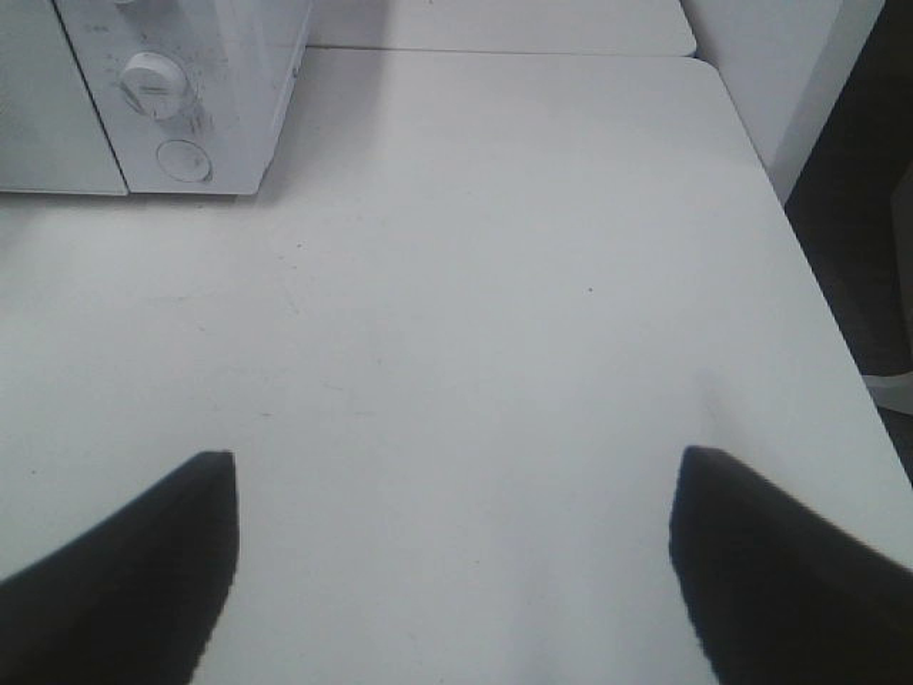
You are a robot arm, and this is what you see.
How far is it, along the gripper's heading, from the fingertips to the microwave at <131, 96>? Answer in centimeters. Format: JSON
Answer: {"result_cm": 36.2}
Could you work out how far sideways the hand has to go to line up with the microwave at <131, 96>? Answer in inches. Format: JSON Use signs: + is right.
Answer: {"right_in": -7.5}
